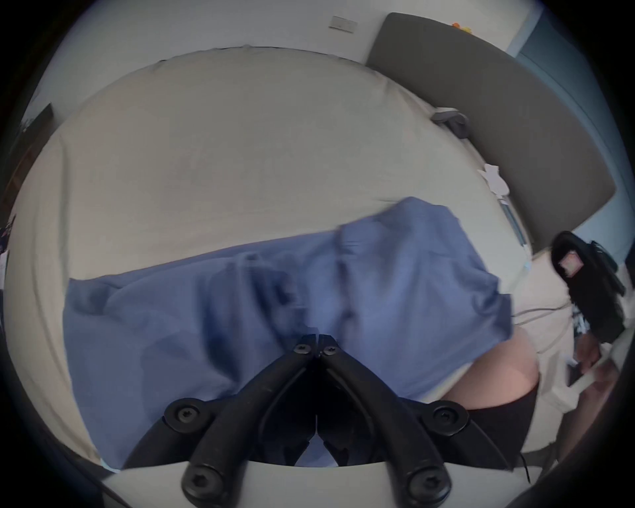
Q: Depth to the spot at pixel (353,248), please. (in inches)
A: 6.2
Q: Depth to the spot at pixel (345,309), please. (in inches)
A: 5.2
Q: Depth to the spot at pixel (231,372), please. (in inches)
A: 4.0
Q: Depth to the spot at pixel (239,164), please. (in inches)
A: 6.7
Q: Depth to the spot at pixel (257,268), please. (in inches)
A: 5.1
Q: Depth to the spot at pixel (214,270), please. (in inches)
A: 4.8
